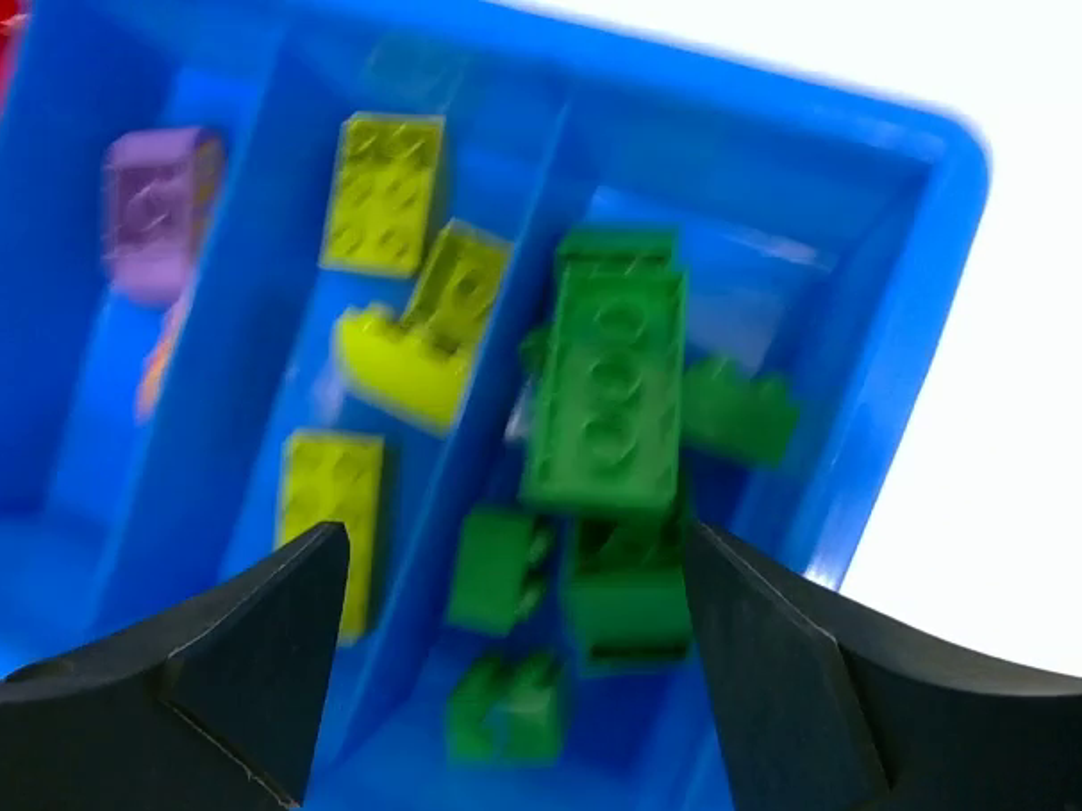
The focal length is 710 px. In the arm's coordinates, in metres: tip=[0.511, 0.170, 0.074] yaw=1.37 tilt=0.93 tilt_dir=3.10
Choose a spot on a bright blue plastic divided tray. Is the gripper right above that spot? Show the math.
Bright blue plastic divided tray: at (825, 206)
Spot straight below the gripper: (557, 521)
Offset right in the picture ≈ 0.071 m
Offset up in the picture ≈ 0.077 m
Picture right, in the arm's axes = (cos(yaw), sin(yaw)) = (cos(1.37), sin(1.37)) = (0.199, 0.980)
Picture up, in the arm's axes = (-sin(yaw), cos(yaw)) = (-0.980, 0.199)
Move = offset right · picture right + offset up · picture up = 0.071 · (0.199, 0.980) + 0.077 · (-0.980, 0.199) = (-0.061, 0.085) m
New position = tip + move = (0.511, 0.170) + (-0.061, 0.085) = (0.450, 0.255) m
Distance to move = √((-0.061)² + 0.085²) = 0.105 m
Lined up (within 0.02 m)? 0.105 ≥ 0.02, so no
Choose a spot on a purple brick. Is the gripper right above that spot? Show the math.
Purple brick: at (163, 174)
Spot straight below the gripper: (557, 521)
Offset right in the picture ≈ -0.134 m
Offset up in the picture ≈ 0.116 m
Picture right, in the arm's axes = (cos(yaw), sin(yaw)) = (cos(1.37), sin(1.37)) = (0.199, 0.980)
Picture up, in the arm's axes = (-sin(yaw), cos(yaw)) = (-0.980, 0.199)
Move = offset right · picture right + offset up · picture up = -0.134 · (0.199, 0.980) + 0.116 · (-0.980, 0.199) = (-0.140, -0.108) m
New position = tip + move = (0.511, 0.170) + (-0.140, -0.108) = (0.371, 0.062) m
Distance to move = √((-0.140)² + (-0.108)²) = 0.177 m
Lined up (within 0.02 m)? 0.177 ≥ 0.02, so no
